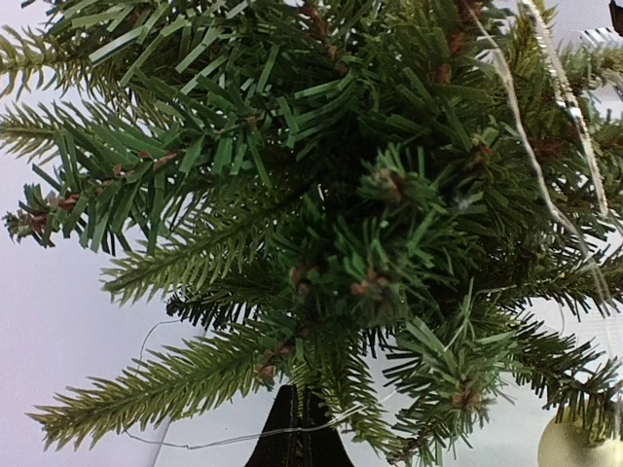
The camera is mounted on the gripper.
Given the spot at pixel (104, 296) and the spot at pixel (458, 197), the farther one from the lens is the spot at pixel (104, 296).
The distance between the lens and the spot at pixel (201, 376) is 89 mm.
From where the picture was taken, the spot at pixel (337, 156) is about 79 mm away.
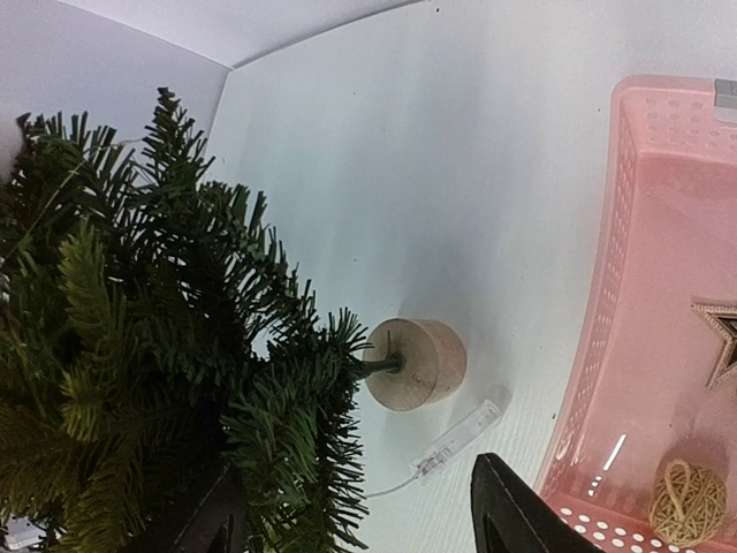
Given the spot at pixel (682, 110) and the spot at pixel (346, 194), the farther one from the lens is the spot at pixel (346, 194).
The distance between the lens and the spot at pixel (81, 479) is 97 mm.
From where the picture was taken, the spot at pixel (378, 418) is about 368 mm away.
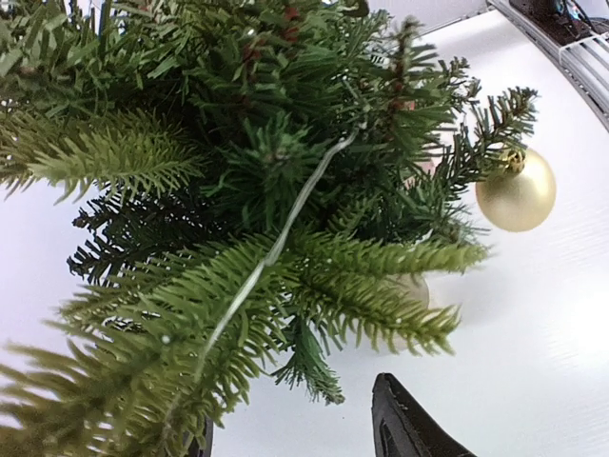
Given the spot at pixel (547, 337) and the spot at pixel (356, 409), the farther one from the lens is the spot at pixel (356, 409).
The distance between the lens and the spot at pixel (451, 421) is 240 mm.
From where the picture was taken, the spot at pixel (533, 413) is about 198 mm away.
